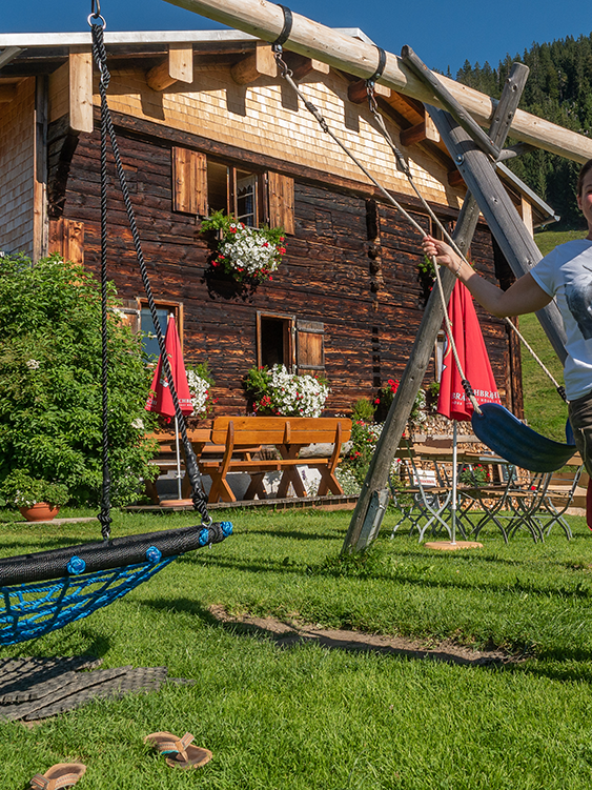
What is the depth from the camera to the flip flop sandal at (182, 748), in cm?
227.7
